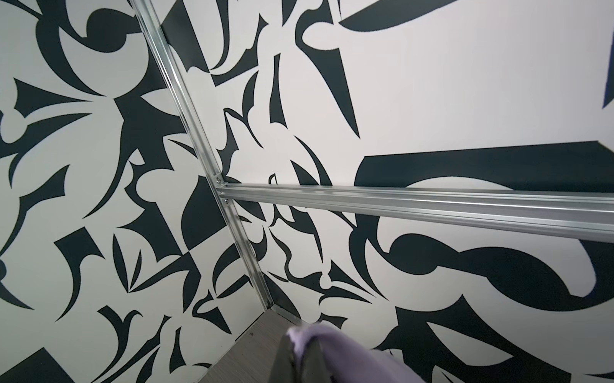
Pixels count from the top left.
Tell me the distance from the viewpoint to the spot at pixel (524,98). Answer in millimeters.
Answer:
248 millimeters
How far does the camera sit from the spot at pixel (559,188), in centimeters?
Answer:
26.1 centimeters
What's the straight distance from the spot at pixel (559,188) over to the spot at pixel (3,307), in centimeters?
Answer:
87.5 centimeters
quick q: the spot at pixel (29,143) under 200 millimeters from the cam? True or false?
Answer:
false
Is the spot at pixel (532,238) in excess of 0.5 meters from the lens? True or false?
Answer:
false
